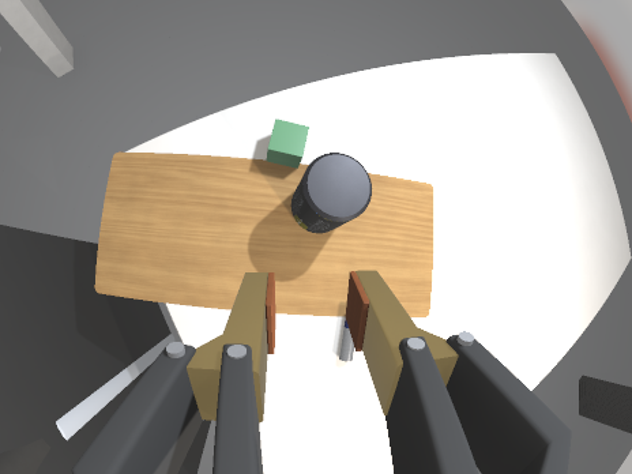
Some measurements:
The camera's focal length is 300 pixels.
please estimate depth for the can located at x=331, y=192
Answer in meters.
0.30 m
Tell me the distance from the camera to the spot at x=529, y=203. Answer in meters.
0.50 m
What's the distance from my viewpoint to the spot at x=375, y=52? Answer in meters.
1.32 m
